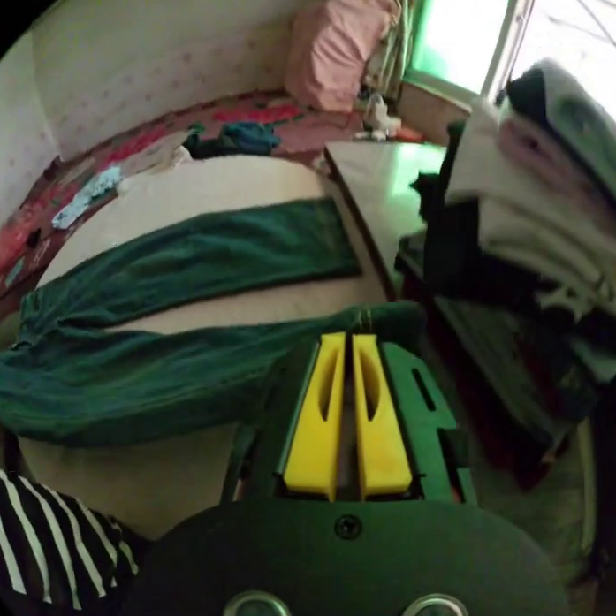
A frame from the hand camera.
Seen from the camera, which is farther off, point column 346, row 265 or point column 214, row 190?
point column 214, row 190
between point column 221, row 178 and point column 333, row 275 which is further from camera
point column 221, row 178
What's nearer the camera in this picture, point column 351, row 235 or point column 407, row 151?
point column 351, row 235
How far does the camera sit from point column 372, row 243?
47.7 centimetres
